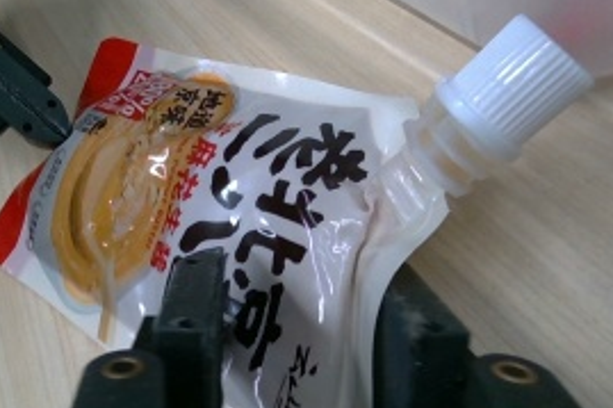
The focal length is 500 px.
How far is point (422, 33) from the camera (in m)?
0.135
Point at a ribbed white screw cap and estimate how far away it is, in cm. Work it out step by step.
Position in the image: (518, 83)
Edge pixels: (479, 55), (545, 125)
Apparent span = sqrt((545 - 479)^2 + (125 - 55)^2) = 96 px
Actual span ≈ 1.6 cm
Depth = focal length * actual span / apparent span = 500 * 1.6 / 96 = 8.3 cm
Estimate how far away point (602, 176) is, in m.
0.100
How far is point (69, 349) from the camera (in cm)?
14.8
